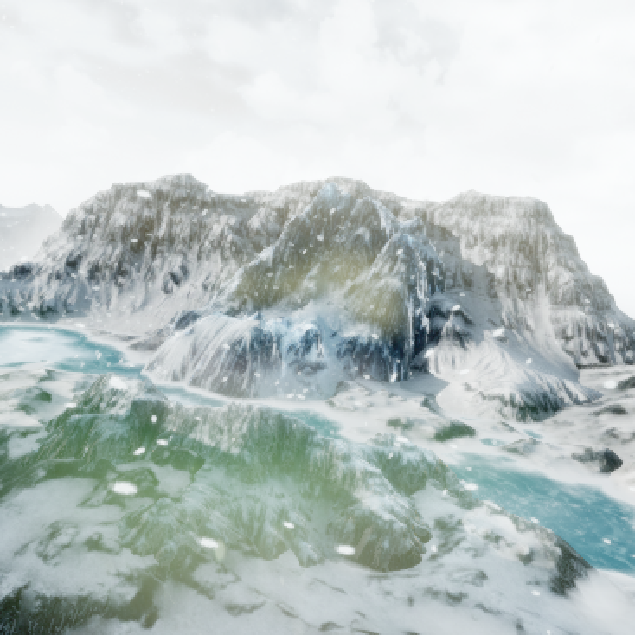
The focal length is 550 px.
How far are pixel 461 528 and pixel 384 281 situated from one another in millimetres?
10004

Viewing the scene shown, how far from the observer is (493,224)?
19.0 meters

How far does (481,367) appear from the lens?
45.8 feet

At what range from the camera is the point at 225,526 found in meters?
5.28

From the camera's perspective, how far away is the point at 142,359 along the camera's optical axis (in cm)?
1315

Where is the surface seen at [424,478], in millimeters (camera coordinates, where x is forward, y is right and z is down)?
(7147, 1365, 2077)

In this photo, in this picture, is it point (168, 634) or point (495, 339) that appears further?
point (495, 339)

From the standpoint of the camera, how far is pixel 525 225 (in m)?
18.5

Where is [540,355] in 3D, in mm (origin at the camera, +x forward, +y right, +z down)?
(15520, 6106, 1068)

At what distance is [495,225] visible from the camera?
744 inches

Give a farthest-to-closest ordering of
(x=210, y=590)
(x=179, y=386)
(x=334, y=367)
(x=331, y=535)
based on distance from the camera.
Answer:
(x=334, y=367) > (x=179, y=386) > (x=331, y=535) > (x=210, y=590)

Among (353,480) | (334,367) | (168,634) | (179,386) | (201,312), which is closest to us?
(168,634)

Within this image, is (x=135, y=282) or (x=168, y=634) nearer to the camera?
(x=168, y=634)

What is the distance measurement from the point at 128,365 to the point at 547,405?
31.0 feet

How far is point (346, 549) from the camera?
18.5 ft

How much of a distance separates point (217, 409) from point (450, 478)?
3.41 metres

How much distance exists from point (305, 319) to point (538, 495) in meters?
7.35

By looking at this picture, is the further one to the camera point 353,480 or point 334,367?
point 334,367

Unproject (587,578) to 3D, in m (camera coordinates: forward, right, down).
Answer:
(5.88, 2.82, 2.74)

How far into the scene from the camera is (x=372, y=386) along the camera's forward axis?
502 inches

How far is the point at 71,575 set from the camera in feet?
14.1

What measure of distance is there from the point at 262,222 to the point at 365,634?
57.4ft

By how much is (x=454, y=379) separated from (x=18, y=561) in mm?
10827
